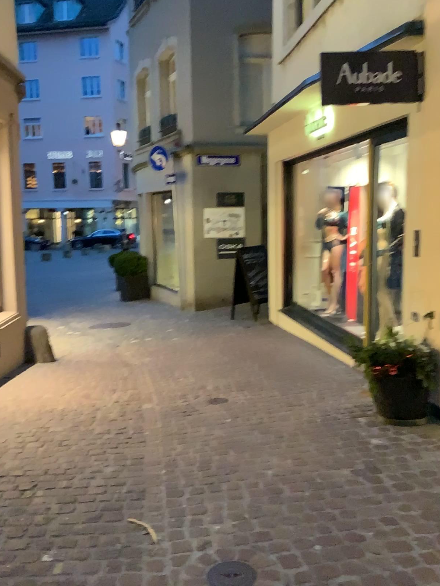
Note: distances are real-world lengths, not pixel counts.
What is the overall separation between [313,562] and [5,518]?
4.88 feet

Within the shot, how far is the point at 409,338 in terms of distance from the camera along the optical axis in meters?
4.49

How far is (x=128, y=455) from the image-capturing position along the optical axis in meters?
3.67

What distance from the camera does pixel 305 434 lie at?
394cm

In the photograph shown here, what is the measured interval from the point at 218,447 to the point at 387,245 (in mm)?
2222

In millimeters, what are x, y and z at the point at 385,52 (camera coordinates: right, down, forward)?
(1214, -1775, 4215)

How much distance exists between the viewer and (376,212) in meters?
4.91

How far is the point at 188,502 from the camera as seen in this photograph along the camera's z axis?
2.98 m

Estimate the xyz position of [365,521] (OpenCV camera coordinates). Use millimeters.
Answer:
(676, 1059, 2700)

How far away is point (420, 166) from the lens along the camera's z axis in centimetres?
417

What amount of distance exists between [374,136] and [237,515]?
130 inches

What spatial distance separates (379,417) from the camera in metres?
4.12

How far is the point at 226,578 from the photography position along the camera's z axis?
230cm

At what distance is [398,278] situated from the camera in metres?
4.66

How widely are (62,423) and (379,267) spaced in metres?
2.87

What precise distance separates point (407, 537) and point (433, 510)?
31 centimetres

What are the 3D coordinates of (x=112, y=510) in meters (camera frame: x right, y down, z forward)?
(-0.54, 1.08, 2.91)

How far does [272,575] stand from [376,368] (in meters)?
2.06
